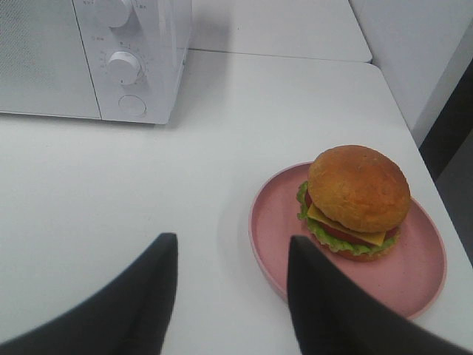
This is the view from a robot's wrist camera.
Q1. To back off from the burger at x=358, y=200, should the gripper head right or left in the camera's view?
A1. Left

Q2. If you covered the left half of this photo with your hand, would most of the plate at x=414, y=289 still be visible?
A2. Yes

